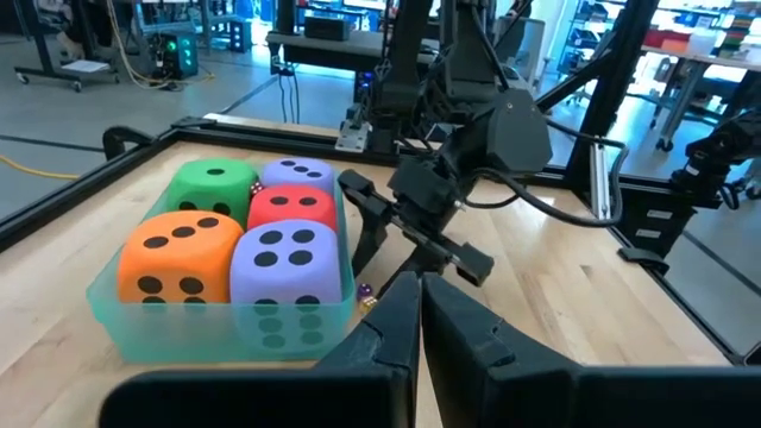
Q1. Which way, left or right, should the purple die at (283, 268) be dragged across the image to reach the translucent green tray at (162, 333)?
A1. left

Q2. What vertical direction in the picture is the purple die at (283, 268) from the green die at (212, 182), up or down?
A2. down

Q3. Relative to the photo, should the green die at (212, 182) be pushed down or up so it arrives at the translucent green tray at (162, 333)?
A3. down

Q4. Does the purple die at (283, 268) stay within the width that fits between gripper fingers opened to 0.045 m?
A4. Nope.

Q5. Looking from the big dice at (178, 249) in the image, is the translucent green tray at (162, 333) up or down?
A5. down

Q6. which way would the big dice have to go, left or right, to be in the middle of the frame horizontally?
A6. right

